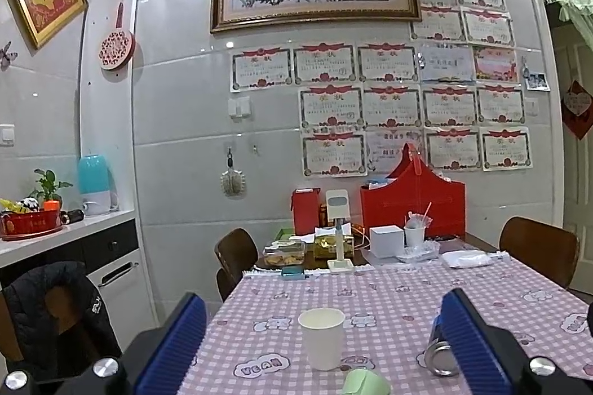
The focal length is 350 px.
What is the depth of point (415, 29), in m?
1.414
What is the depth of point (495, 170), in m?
1.484
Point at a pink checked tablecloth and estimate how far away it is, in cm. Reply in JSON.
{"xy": [376, 294], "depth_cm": 81.8}
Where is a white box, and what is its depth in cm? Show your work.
Position in the image: (385, 242)
Edge pixels: (369, 244), (403, 243)
Size in the image = √((403 - 369)² + (244 - 243)²) = 34 px
Real size ≈ 11.3 cm
Distance from the camera = focal length · real size / size in the image = 350 · 11.3 / 34 = 116.3 cm
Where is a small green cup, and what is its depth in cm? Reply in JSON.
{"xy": [364, 391], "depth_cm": 38.4}
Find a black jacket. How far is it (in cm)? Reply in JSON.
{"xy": [57, 322], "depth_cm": 76.6}
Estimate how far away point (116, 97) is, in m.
1.449
